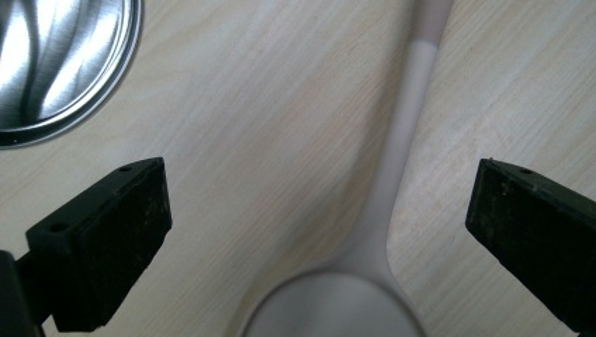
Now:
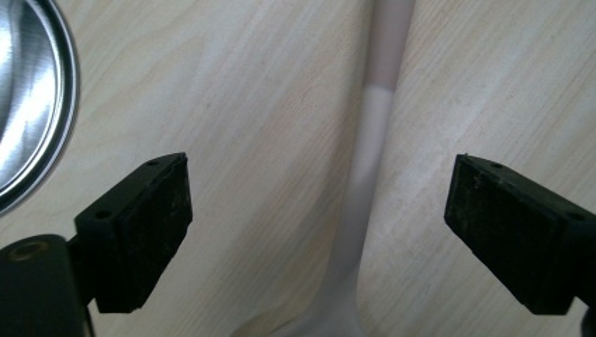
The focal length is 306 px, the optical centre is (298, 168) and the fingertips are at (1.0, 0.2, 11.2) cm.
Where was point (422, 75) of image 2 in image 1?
[462, 41]
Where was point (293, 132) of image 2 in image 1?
[337, 83]
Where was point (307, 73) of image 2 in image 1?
[355, 30]
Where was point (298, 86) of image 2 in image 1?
[346, 41]
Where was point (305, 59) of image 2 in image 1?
[355, 17]
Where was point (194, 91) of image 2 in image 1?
[249, 38]
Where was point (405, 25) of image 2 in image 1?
out of view
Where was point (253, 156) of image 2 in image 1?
[298, 102]
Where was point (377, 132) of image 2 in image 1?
[418, 86]
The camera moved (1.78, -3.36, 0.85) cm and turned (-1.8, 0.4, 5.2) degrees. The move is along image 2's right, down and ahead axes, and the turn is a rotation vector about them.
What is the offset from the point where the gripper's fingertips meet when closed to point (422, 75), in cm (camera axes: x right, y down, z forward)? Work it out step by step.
Match in image 1: (462, 41)
Lens distortion: small
With the camera's turn undone = (462, 41) rotated by (1.8, -0.4, -5.2) degrees = (449, 16)
Shift in y = 16 - 75 = -59 px
Pixels from centre = 16 - 168 = -152 px
Depth = (focal length · move down - pixels from centre · move ahead) / shift = (306 · (-3.36) - (-152) · 0.85) / (-59) = (-1028.16 - (-129.2)) / (-59) = -898.96 / (-59) = 15.2 cm
Right of the camera = (x - centre x) · depth / focal length = (422 - 298) · 15.2 / 306 = 6.2 cm
Down from the camera = (y - centre y) · depth / focal length = (75 - 168) · 15.2 / 306 = -4.6 cm
From the fingertips = (right, down, depth) - fingertips = (6.2, -4.6, 15.2) - (1.0, 0.2, 11.2) = (5.2, -4.8, 4.0) cm
Between the fingers? no
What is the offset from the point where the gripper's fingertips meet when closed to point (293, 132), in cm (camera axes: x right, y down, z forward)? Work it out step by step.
Match in image 1: (337, 83)
Lens distortion: small
With the camera's turn undone = (337, 83) rotated by (1.8, -0.4, -5.2) degrees = (327, 70)
Shift in y = 70 - 132 = -62 px
Pixels from centre = 70 - 168 = -98 px
Depth = (focal length · move down - pixels from centre · move ahead) / shift = (306 · (-3.36) - (-98) · 0.85) / (-62) = (-1028.16 - (-83.3)) / (-62) = -944.86 / (-62) = 15.2 cm
Right of the camera = (x - centre x) · depth / focal length = (293 - 298) · 15.2 / 306 = -0.2 cm
Down from the camera = (y - centre y) · depth / focal length = (132 - 168) · 15.2 / 306 = -1.8 cm
From the fingertips = (right, down, depth) - fingertips = (-0.2, -1.8, 15.2) - (1.0, 0.2, 11.2) = (-1.2, -2.0, 4.0) cm
Between the fingers? no
